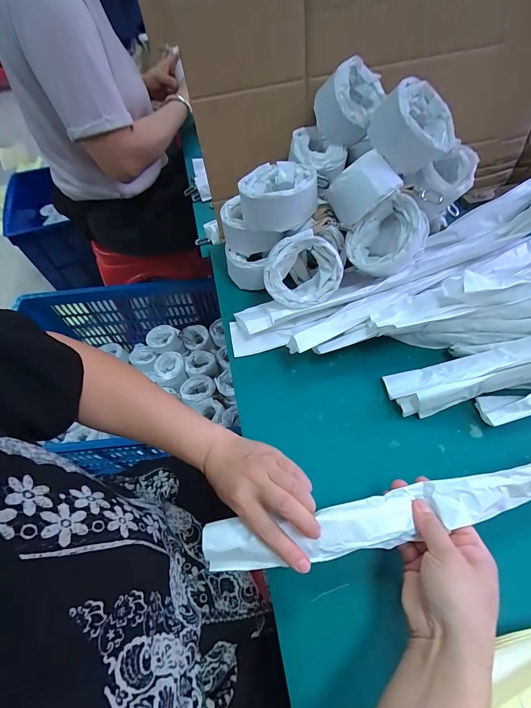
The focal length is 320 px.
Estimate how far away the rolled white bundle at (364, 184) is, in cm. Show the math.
Edges: (333, 210), (389, 165)
Actual size ≈ 9.0 cm
Size in the image = √((389 − 333)² + (210 − 165)²) = 72 px
Distance = focal length × actual size ÷ size in the image = 320 × 9.0 ÷ 72 = 40.0 cm
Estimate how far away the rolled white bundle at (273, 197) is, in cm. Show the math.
Edges: (239, 196), (317, 196)
Actual size ≈ 9.9 cm
Size in the image = 317 − 239 = 78 px
Distance = focal length × actual size ÷ size in the image = 320 × 9.9 ÷ 78 = 40.6 cm
